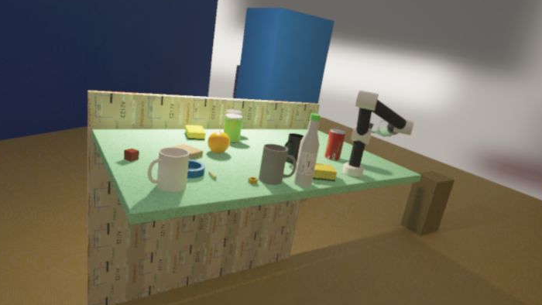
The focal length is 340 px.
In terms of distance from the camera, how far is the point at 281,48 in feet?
7.750

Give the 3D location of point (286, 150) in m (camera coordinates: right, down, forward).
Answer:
(0.046, -0.006, 1.045)

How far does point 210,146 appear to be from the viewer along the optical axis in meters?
1.239

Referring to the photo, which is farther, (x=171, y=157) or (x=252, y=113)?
(x=252, y=113)

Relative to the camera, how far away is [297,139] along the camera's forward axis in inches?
49.27

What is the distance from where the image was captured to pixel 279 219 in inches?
80.51

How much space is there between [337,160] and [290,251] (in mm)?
1004

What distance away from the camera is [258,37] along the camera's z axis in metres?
2.501

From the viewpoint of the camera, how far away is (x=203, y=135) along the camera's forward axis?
4.553 ft

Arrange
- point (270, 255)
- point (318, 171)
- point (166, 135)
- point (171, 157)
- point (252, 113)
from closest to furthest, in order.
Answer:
point (171, 157), point (318, 171), point (166, 135), point (252, 113), point (270, 255)

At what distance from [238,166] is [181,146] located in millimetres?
223

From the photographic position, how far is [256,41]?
253.0cm

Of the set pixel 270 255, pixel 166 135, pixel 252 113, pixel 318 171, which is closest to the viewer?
pixel 318 171

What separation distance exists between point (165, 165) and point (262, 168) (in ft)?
0.995

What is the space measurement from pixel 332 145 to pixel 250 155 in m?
0.343

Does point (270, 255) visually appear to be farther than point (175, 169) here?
Yes

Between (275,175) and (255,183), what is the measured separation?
6.7 cm

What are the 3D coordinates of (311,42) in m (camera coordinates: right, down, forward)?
(0.299, -0.813, 2.483)

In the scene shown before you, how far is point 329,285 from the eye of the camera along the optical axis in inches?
79.23

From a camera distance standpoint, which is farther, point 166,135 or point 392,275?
point 392,275

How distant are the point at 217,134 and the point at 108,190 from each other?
22.44 inches

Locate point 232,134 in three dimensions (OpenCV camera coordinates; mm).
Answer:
(-159, -76, 1406)

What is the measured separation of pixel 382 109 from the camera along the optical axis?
3.698 feet
